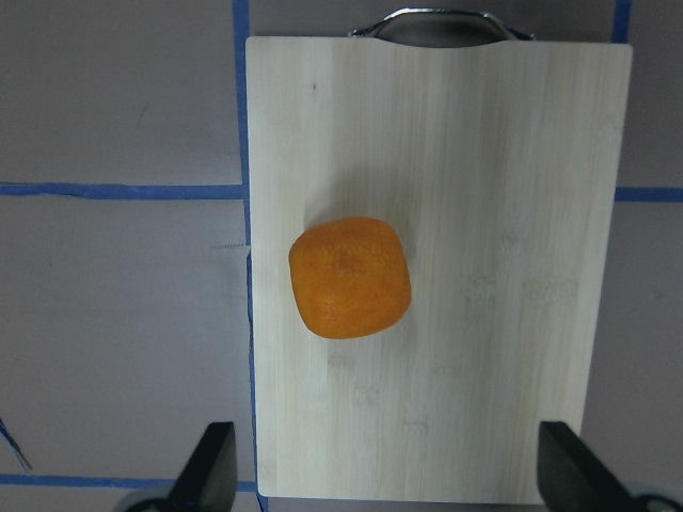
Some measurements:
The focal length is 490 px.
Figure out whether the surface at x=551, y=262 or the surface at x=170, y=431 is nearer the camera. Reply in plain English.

The closer one is the surface at x=551, y=262.

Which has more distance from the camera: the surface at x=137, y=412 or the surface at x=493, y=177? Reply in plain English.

The surface at x=137, y=412 is more distant.

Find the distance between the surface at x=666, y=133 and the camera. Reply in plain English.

28.1 cm, roughly.

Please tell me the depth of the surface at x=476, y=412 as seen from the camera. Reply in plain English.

It's roughly 31.6 cm from the lens.

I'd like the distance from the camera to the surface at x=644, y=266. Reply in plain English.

Around 30.0 cm.

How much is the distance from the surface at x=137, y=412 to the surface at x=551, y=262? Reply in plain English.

It's about 28.9 cm.

